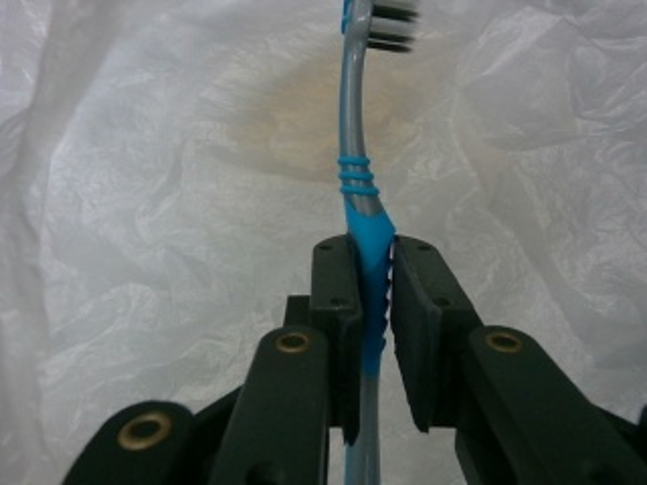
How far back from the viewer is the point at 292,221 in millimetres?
208

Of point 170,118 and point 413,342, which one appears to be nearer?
point 413,342

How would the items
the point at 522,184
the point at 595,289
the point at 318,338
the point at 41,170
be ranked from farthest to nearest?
the point at 41,170 > the point at 522,184 > the point at 595,289 > the point at 318,338

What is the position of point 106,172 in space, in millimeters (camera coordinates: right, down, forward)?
(-114, -36, 232)

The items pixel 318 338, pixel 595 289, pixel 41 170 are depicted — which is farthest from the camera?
pixel 41 170

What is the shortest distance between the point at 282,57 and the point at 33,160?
5.88 inches

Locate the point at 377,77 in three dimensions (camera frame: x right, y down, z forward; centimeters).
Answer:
(3.0, -9.2, 24.4)

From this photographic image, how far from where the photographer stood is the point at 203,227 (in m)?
0.211

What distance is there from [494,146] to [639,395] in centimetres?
12.4

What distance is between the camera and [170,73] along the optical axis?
0.261 meters

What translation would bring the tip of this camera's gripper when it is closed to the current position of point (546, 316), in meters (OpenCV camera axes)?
(0.079, 0.023, 0.063)

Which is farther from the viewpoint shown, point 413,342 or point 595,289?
point 595,289

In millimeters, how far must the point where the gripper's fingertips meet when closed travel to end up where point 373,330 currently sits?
23

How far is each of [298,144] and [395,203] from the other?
61 millimetres

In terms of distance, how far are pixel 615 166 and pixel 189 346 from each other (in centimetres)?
21.0

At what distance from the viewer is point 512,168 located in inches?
8.25

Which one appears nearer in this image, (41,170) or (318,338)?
(318,338)

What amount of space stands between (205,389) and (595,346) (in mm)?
156

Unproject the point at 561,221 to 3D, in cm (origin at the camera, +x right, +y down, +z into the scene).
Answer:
(10.7, -1.0, 19.4)

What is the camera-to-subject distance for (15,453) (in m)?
0.173

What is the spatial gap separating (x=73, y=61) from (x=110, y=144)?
0.237 ft

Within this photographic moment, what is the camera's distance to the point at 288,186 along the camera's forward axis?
0.217 m

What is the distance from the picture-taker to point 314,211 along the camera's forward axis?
0.209 m

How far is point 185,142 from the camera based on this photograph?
0.774 feet

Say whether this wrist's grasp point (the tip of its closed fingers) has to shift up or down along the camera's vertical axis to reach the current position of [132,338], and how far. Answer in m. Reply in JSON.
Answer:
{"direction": "down", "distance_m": 0.034}

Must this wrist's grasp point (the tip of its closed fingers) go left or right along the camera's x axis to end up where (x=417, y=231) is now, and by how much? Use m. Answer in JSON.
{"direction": "right", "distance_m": 0.030}

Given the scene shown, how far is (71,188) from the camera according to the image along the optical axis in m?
0.229
